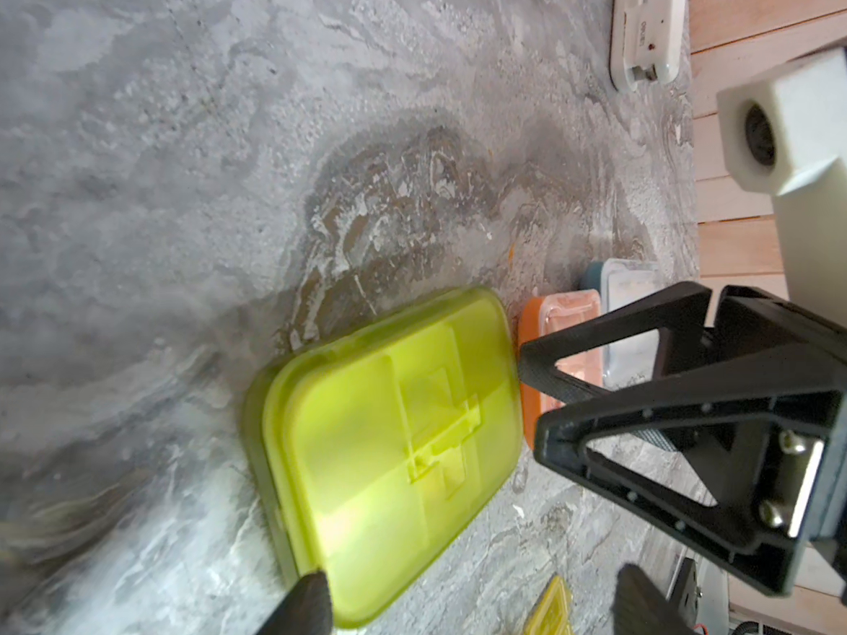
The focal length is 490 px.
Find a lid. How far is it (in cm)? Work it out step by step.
Pixel: (389, 413)
Edge pixels: (354, 332), (445, 546)
Size in pixels = sqrt((445 - 354)**2 + (546 - 332)**2) = 233 px
Real size ~ 6.8 cm
Depth = focal length * real size / size in pixels = 490 * 6.8 / 233 = 14.3 cm
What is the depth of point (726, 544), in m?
0.134
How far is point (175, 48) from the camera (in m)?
0.106
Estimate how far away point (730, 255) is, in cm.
60.9
